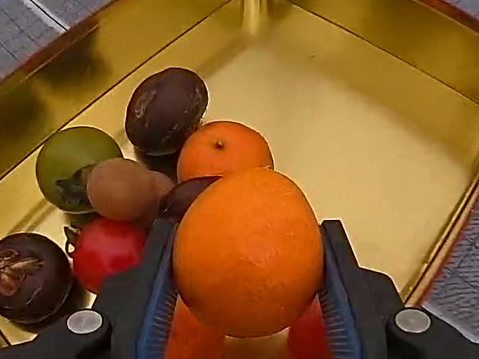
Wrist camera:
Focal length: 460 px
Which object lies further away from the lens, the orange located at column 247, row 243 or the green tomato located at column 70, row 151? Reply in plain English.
Comparing the green tomato located at column 70, row 151 and the orange located at column 247, row 243, the more distant object is the green tomato.
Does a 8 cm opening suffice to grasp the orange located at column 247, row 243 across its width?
Yep.
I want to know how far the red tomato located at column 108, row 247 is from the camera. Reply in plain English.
From the viewpoint of this photo, the red tomato located at column 108, row 247 is 15.6 cm away.
